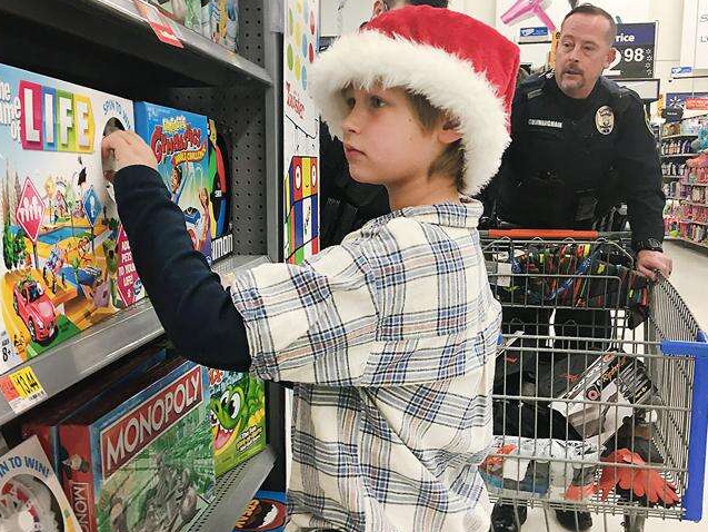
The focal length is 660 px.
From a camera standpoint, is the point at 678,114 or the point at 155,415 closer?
the point at 155,415

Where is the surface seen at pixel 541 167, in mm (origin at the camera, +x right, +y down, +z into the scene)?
(719, -377, 2516)

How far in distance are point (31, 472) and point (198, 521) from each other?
570 millimetres

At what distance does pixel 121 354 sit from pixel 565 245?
1.46m

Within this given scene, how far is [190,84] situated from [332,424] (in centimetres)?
112

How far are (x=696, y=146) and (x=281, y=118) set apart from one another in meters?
10.9

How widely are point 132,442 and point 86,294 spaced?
306 mm

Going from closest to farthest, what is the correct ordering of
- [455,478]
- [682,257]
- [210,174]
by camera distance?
[455,478] → [210,174] → [682,257]

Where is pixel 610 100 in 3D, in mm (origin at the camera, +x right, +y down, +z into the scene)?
(985, -633, 2515)

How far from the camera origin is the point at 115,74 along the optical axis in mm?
1608

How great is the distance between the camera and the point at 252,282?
0.91 meters

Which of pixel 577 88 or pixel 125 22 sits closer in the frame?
pixel 125 22

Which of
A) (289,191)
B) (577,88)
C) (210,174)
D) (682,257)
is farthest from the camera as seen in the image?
(682,257)

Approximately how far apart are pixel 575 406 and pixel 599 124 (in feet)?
3.71

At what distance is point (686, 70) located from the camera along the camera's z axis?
399 inches

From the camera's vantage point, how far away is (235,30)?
1640 millimetres

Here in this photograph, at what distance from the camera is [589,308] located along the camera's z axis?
2068 millimetres

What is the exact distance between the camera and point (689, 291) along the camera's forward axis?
23.6 feet

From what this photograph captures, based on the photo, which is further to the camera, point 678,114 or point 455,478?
point 678,114

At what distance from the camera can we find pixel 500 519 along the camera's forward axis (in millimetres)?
2454

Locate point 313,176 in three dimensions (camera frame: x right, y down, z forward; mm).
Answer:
(-125, -280, 2067)

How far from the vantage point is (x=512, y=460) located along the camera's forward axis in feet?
5.52

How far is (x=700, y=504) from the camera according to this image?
59.9 inches
